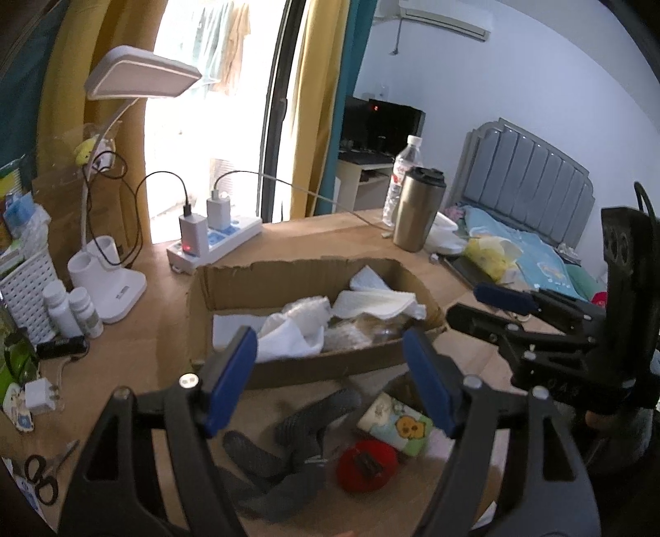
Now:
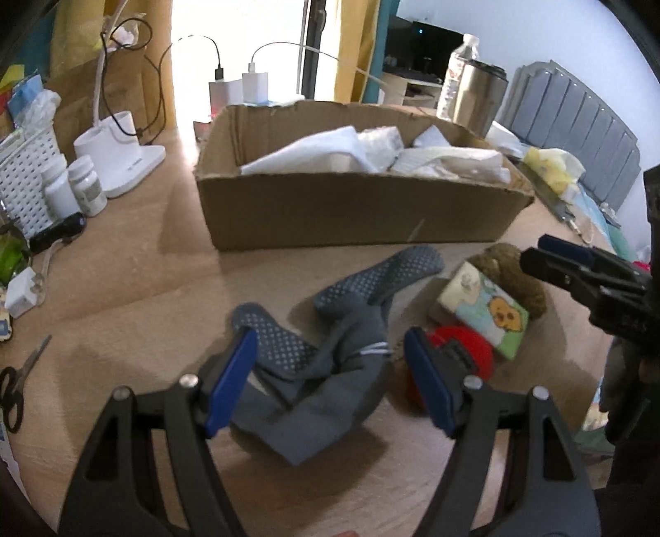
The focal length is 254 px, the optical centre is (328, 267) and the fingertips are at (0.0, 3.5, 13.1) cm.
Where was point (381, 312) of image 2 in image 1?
[317, 438]
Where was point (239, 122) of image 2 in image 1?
[208, 280]
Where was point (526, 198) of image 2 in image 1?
[440, 330]
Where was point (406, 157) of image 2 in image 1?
[342, 302]
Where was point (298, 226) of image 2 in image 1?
[260, 381]
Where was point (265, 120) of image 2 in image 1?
[228, 279]
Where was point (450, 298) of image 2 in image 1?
[365, 423]
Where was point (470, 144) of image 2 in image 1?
[400, 275]
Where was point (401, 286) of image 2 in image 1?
[330, 420]
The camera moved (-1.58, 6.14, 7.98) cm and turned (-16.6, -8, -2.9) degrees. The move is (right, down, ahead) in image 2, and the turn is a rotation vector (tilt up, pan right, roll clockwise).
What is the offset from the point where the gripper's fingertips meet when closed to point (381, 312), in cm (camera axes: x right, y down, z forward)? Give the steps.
Match in image 1: (317, 438)
Lens distortion: too large to triangulate
Depth ≈ 12.9 cm
Right of the camera ≈ 2.8 cm
Down from the camera ≈ 2.4 cm
From the fingertips = (right, down, depth) - fingertips = (2.8, 2.4, 12.9) - (0.0, 3.5, 13.1) = (2.8, -1.1, -0.2) cm
If I closed now, would that point be between the fingertips? maybe
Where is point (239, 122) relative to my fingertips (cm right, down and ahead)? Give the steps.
Match in image 1: (208, 280)
Lens distortion: too large to triangulate
Depth ≈ 19.3 cm
Right of the camera ≈ -8.0 cm
Down from the camera ≈ -13.1 cm
From the fingertips = (right, down, depth) - fingertips = (-8.0, -13.1, 19.3) - (0.0, 3.5, 13.1) = (-8.0, -16.6, 6.2) cm
If I closed now, would that point be between the fingertips? no
